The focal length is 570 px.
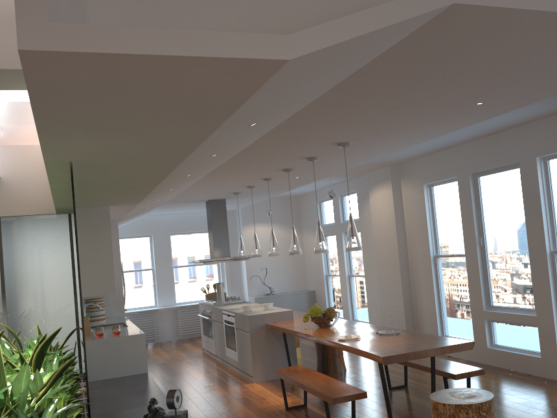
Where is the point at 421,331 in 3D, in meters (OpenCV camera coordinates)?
(2.05, 1.76, 8.17)

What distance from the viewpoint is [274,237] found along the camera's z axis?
723cm

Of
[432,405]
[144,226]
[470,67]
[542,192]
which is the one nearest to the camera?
[470,67]

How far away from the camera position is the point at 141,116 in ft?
8.74

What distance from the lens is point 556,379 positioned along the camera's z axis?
5.90 metres

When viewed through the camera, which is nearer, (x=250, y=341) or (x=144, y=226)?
(x=250, y=341)

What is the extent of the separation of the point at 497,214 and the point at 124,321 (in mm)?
5162

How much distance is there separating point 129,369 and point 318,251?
252 cm

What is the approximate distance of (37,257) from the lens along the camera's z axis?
677cm

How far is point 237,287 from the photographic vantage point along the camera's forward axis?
12014 mm

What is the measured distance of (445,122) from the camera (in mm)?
4710

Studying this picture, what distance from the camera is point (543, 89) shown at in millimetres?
3895

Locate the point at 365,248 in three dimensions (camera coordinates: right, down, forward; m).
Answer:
(1.46, 0.66, 9.59)

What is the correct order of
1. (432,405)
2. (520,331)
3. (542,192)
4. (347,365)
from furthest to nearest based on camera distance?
(347,365), (520,331), (542,192), (432,405)

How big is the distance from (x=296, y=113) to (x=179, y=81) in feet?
6.08

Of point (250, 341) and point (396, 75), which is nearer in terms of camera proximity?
point (396, 75)

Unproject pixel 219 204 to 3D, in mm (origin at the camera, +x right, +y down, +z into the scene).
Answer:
(-957, -73, 9412)

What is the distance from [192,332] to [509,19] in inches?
395

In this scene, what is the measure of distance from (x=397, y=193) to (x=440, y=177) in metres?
1.03

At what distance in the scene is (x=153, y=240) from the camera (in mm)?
11612

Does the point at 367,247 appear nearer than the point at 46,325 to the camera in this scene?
No

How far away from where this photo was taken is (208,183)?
7240mm

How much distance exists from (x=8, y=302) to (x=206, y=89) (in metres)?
5.36
